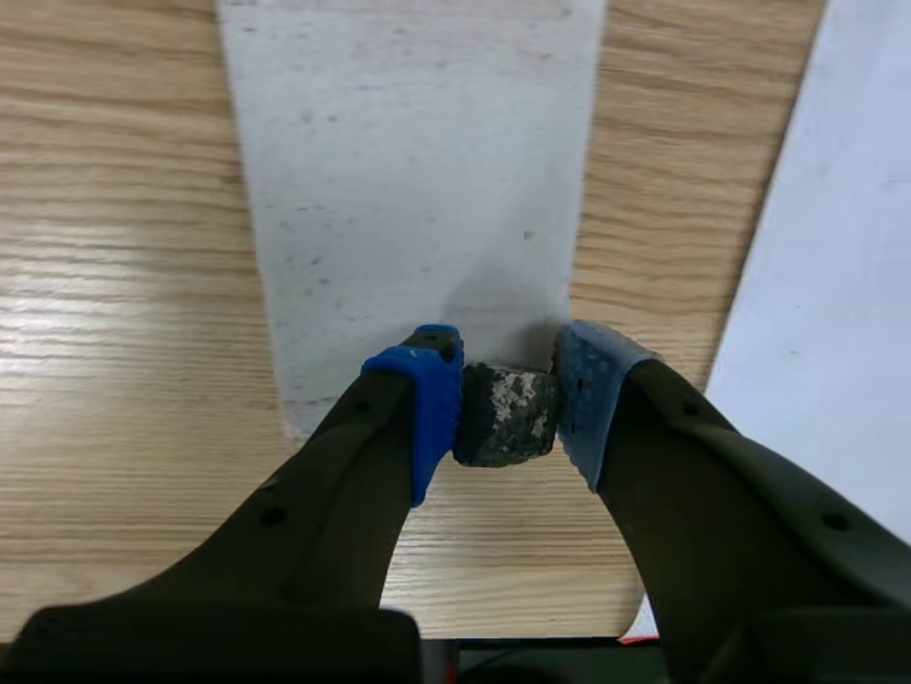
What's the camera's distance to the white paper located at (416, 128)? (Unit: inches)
About 3.7 inches.

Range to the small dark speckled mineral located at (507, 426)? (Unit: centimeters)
Estimated at 12.8 centimeters.

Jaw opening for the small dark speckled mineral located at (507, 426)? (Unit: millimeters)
I'd put it at 22 millimeters.

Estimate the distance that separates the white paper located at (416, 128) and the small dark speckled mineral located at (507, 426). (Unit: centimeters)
I get 6.7 centimeters.

